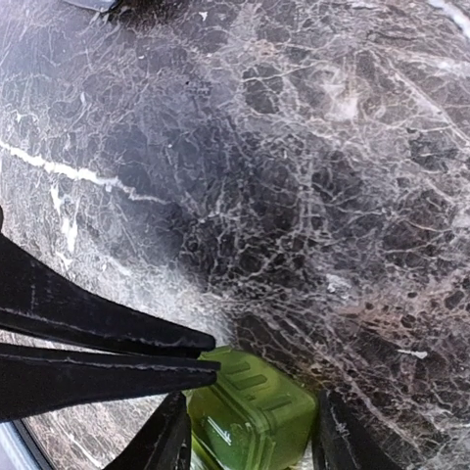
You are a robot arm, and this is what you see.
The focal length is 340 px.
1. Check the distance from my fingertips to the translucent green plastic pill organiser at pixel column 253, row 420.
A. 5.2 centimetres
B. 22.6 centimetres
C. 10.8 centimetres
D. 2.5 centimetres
D
